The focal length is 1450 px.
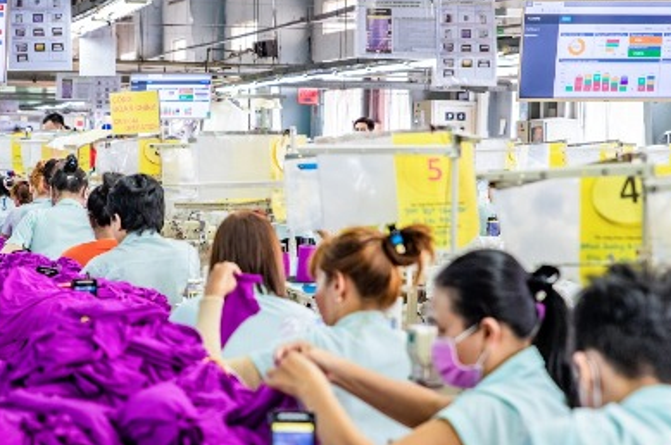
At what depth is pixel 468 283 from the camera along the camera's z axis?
119 inches

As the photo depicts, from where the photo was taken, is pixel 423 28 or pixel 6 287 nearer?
pixel 6 287

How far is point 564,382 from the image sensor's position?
3.38 meters

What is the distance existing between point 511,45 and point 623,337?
631 inches

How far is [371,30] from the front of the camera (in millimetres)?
13037

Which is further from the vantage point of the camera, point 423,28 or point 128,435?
point 423,28

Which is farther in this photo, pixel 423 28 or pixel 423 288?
pixel 423 28

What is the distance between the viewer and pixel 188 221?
945 centimetres

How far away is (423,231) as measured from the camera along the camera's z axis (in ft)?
13.0

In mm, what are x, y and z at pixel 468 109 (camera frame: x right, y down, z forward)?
(2026, -1728, 22253)

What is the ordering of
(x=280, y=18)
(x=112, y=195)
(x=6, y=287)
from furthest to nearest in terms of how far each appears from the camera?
(x=280, y=18) > (x=112, y=195) > (x=6, y=287)

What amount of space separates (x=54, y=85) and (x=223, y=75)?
504cm

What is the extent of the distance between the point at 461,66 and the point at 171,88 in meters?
9.83

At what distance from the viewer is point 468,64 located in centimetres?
1336

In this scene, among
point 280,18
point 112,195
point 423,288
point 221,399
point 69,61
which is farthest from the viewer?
point 280,18

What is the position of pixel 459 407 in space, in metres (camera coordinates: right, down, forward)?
(0.24, 0.36, 2.81)

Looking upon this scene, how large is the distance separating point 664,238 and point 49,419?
4.69 ft

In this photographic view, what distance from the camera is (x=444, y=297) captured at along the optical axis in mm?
3041

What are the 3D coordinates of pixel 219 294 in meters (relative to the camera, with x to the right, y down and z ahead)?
(-0.34, 0.21, 4.28)

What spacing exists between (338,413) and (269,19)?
84.4ft

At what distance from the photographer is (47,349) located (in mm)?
3048

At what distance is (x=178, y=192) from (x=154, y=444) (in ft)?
20.8

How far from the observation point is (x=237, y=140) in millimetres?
8345
